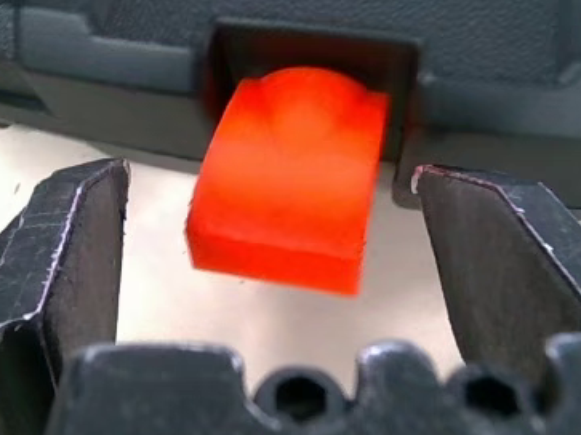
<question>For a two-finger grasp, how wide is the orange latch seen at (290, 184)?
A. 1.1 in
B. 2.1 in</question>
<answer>A</answer>
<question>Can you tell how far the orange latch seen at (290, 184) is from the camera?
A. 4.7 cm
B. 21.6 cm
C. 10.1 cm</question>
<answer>C</answer>
